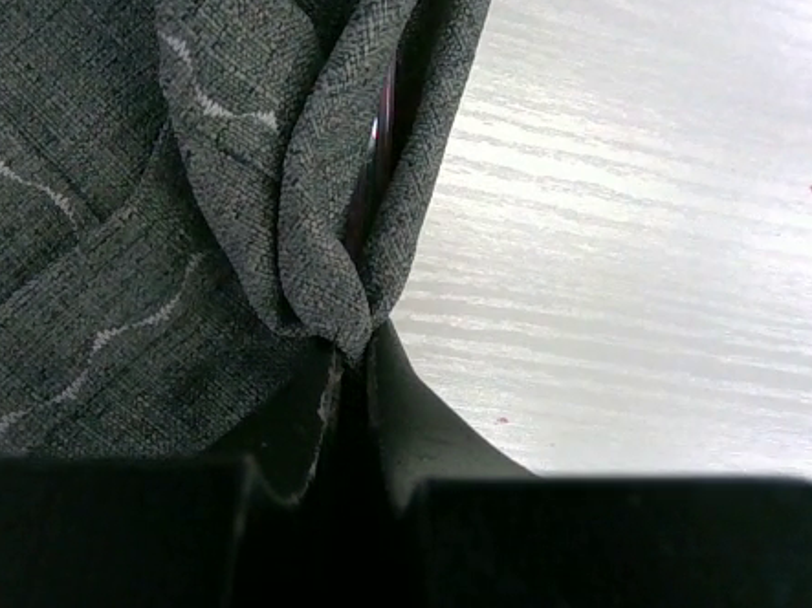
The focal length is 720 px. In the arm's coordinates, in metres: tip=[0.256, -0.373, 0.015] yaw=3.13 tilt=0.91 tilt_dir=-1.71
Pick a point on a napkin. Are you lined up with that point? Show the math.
Napkin: pixel (41, 22)
Going straight down, the gripper lands at: (348, 331)
Error right in the picture ≈ -0.062 m
Error up in the picture ≈ 0.062 m
Picture right, in the arm's axes = (cos(yaw), sin(yaw)) = (cos(3.13), sin(3.13)) = (-1.000, 0.012)
Picture up, in the arm's axes = (-sin(yaw), cos(yaw)) = (-0.012, -1.000)
Move = error right × picture right + error up × picture up = -0.062 × (-1.000, 0.012) + 0.062 × (-0.012, -1.000) = (0.061, -0.063) m
New position = tip + move = (0.256, -0.373) + (0.061, -0.063) = (0.317, -0.436) m
Length of the move = √(0.061² + (-0.063)²) = 0.088 m
Lined up (within 0.02 m)? 0.088 ≥ 0.02, so no
